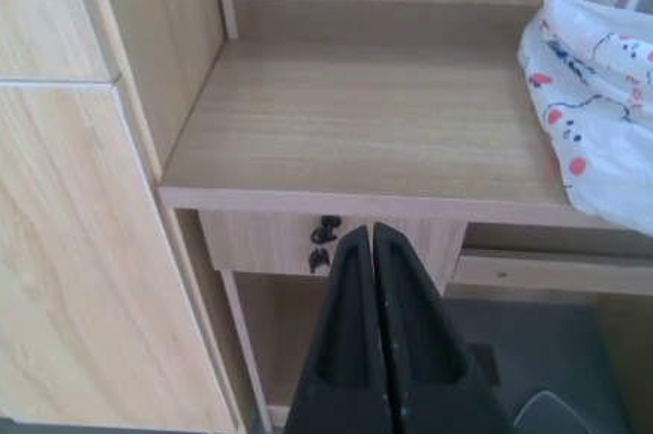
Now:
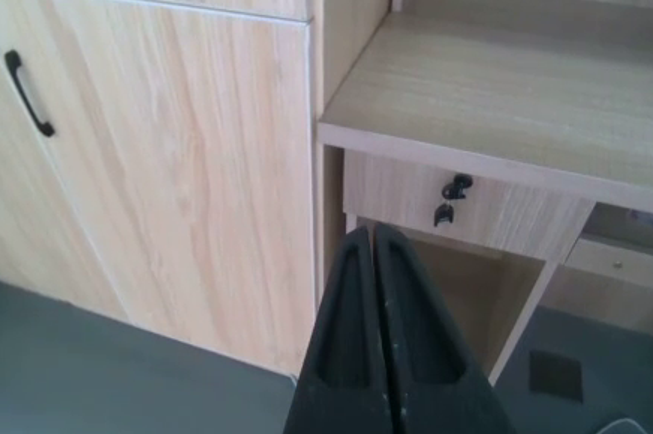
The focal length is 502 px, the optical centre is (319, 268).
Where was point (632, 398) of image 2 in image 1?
[544, 371]
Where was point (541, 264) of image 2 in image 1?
hidden
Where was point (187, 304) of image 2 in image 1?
[71, 389]
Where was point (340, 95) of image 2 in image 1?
[180, 148]
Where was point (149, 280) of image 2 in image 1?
[18, 374]
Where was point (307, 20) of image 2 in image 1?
[112, 80]
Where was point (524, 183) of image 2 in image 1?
[393, 215]
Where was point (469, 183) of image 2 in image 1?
[338, 223]
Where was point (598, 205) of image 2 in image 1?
[470, 224]
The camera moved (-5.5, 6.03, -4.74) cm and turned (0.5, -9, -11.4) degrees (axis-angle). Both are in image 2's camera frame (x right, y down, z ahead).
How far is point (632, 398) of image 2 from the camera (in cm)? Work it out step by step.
Same point in image 1: (544, 371)
Lens distortion: small
With the camera's turn undone = (544, 371) rotated by (-0.5, 9, 11.4) degrees = (618, 439)
Shift in y = 439 - 398 = 41 px
Pixels from centre = 439 - 268 = 171 px
Depth = (focal length · move down - pixels from centre · move ahead) / shift = (502 · 6.03 - 171 · (-4.74)) / 41 = (3027.06 - (-810.54)) / 41 = 3837.6 / 41 = 93.6 cm
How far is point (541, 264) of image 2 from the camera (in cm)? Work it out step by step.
Same point in image 1: hidden, so can't triangulate
Depth by eye ≈ 60.2 cm
